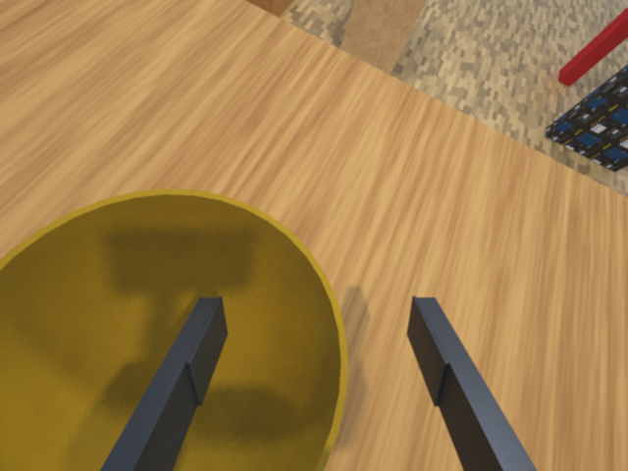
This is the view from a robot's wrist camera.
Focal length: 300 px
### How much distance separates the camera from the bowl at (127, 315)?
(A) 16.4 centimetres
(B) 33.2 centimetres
A

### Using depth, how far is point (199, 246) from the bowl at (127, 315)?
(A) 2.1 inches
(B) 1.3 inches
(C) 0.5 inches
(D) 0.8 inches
A

